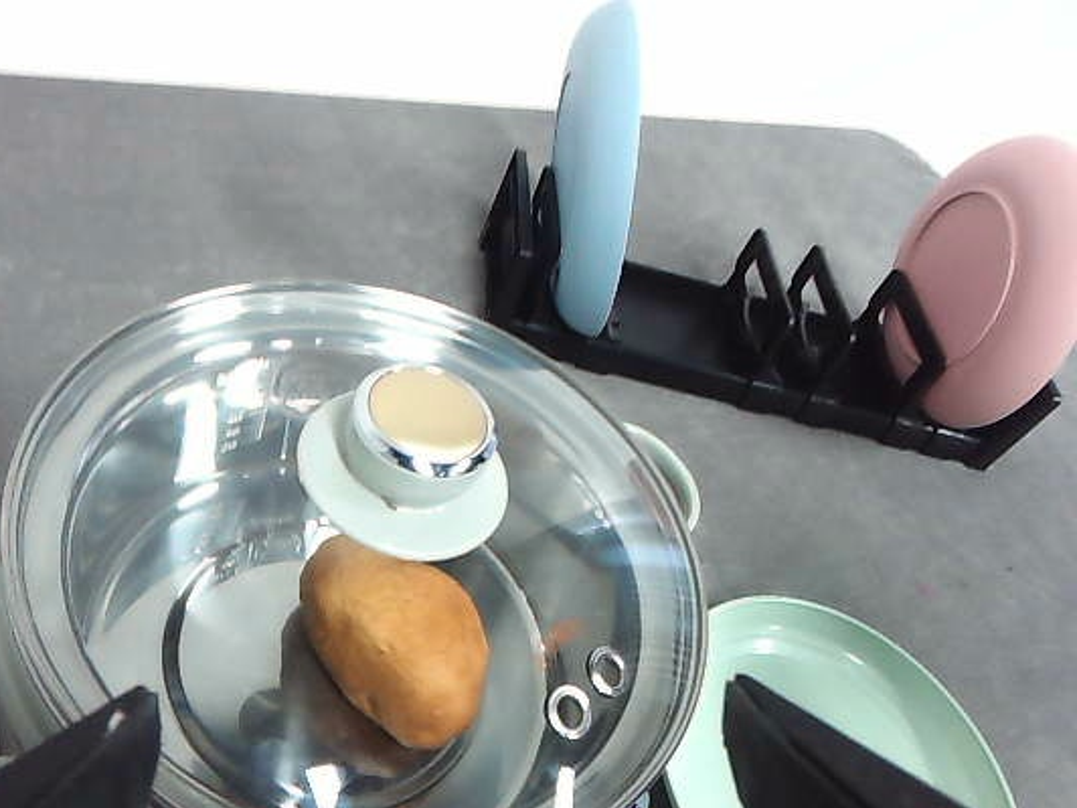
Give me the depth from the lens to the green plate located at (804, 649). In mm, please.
Roughly 535 millimetres from the viewpoint.
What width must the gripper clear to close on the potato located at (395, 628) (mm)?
About 62 millimetres.
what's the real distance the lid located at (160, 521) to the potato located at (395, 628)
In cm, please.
Roughly 10.8 centimetres.
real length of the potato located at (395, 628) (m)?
0.088 metres end to end.
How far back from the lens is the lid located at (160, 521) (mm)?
It's about 372 millimetres away.
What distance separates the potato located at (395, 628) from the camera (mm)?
346 millimetres from the camera.
